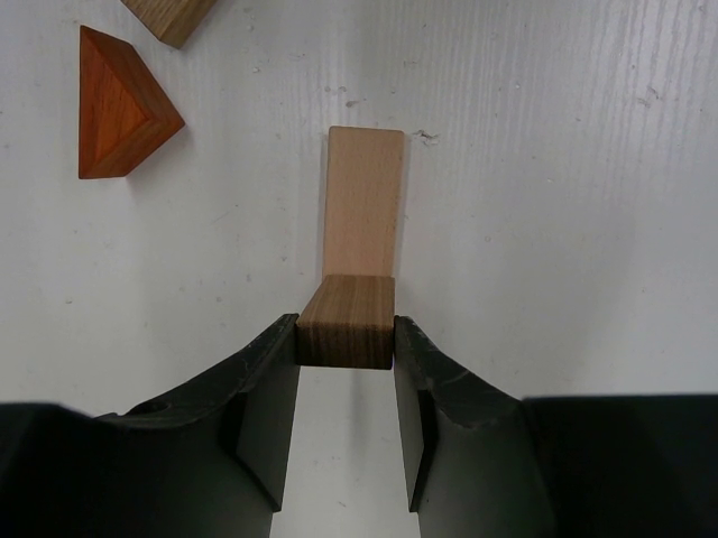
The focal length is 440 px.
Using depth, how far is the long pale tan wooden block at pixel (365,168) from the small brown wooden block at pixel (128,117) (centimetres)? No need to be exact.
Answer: Estimated: 9 cm.
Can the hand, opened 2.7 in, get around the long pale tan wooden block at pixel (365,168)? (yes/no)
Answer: Yes
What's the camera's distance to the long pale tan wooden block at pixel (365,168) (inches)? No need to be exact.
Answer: I'd say 7 in.
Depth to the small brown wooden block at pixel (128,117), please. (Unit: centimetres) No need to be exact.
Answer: About 17 cm from the camera.
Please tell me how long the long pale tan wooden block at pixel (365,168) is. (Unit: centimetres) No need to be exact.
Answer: Looks like 6 cm.
